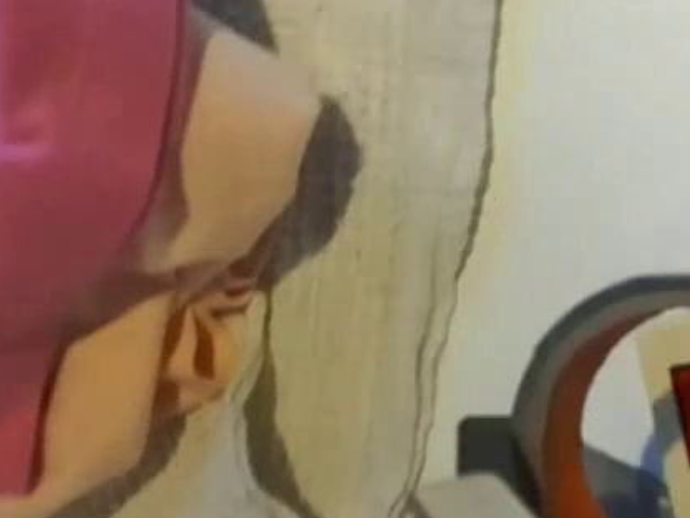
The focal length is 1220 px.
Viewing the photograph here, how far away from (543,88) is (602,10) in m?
0.020

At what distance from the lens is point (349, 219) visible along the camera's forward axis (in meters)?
0.272

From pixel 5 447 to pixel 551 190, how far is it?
0.423ft

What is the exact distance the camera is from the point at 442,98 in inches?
10.28

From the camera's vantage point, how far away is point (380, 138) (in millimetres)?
267

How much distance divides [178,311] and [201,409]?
24 mm

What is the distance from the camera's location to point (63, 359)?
273 mm

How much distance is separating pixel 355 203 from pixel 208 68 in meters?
0.049

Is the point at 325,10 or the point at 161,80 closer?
the point at 161,80

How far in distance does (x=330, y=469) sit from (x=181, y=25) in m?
0.105

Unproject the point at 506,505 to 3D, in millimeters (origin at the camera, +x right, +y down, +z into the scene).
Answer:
(17, 27, 129)

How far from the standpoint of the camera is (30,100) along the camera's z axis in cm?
22.4

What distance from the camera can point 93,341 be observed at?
0.892 ft

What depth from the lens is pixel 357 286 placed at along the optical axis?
0.895 ft

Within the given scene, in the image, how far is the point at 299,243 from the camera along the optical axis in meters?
0.276

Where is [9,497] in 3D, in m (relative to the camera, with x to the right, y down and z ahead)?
(-0.072, 0.052, 0.270)

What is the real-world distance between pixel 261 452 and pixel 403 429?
0.035 m

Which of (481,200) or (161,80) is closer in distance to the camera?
(161,80)

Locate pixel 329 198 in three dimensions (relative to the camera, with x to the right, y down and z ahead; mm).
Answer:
(-3, -13, 273)

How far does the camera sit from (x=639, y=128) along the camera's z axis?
9.67 inches
